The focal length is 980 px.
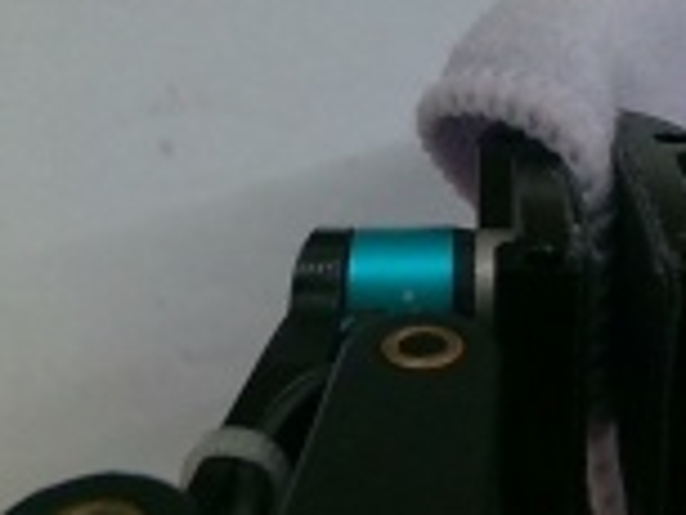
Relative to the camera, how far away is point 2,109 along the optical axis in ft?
0.594

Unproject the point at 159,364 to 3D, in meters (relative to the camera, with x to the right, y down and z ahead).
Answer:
(-0.028, 0.016, 0.160)

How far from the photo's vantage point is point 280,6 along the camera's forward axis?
192 millimetres

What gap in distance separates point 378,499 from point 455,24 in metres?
0.148

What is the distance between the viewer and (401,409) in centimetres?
6.5

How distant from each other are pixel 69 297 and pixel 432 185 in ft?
0.206

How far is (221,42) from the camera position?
18.8cm

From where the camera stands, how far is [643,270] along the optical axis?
0.080m

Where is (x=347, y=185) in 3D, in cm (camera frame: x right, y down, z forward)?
(0.1, -1.3, 17.4)

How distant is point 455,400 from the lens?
0.214 feet

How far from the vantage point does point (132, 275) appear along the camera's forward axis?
16.7 centimetres

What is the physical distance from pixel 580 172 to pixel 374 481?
0.043 metres

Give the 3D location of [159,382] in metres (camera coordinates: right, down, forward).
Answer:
(-0.027, 0.019, 0.159)

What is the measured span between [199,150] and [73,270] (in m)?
0.030

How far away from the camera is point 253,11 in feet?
0.630

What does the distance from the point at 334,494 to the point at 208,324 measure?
0.350 ft

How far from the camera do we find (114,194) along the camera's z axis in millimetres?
174
